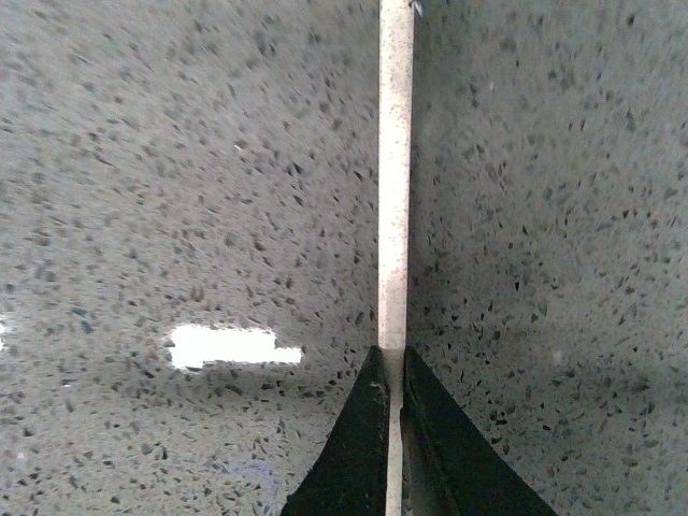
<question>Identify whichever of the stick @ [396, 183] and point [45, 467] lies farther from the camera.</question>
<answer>point [45, 467]</answer>
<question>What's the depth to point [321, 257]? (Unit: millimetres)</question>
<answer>~107 millimetres</answer>
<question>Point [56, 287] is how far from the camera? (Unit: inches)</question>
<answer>~4 inches</answer>
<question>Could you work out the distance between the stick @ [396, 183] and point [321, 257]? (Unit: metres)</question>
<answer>~0.03 metres</answer>
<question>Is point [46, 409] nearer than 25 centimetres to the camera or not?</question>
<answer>yes</answer>
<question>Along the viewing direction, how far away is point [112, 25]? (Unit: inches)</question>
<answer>~4 inches</answer>
